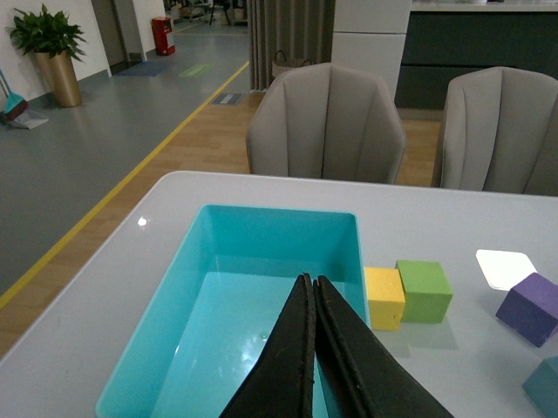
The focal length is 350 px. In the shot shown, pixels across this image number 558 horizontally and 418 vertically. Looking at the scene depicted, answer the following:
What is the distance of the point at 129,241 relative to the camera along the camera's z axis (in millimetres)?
635

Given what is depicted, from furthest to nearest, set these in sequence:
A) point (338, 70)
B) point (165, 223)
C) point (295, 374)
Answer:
point (338, 70) > point (165, 223) > point (295, 374)

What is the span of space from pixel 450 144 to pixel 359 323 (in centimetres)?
95.6

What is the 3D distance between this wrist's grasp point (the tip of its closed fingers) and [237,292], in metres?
0.44

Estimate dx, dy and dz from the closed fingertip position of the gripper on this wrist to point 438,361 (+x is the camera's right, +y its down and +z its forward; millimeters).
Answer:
(191, 163, 327)

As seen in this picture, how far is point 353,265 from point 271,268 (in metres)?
0.14

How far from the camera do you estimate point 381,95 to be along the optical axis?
860 mm

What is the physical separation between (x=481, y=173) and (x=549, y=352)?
2.062 feet

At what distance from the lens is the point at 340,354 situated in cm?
7.0

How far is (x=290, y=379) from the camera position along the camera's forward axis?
0.06 metres

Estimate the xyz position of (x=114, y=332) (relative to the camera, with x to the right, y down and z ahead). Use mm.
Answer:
(-223, 162, 471)

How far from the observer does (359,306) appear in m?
0.40

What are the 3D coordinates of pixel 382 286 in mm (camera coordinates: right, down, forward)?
(134, 93, 448)

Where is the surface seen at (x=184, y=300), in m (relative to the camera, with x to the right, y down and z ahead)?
(-0.125, 0.115, 0.461)

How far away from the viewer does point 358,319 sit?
0.08m

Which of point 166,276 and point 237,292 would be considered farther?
point 237,292

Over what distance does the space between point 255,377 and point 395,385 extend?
0.081ft

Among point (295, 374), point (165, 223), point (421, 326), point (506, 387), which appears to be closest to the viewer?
point (295, 374)

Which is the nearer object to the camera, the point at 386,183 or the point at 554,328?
the point at 554,328

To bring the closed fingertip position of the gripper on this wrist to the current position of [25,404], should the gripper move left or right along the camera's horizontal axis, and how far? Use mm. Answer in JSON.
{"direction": "left", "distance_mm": 296}

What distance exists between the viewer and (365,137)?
2.941 feet

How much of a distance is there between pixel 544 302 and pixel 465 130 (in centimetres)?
60.3

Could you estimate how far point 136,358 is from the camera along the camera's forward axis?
1.100 ft

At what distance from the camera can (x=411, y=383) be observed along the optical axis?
0.06 m

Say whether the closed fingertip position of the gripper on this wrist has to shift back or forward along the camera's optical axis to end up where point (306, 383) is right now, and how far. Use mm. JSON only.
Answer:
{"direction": "back", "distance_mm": 39}

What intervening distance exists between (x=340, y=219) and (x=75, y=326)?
1.323 ft

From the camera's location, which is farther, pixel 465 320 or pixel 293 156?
pixel 293 156
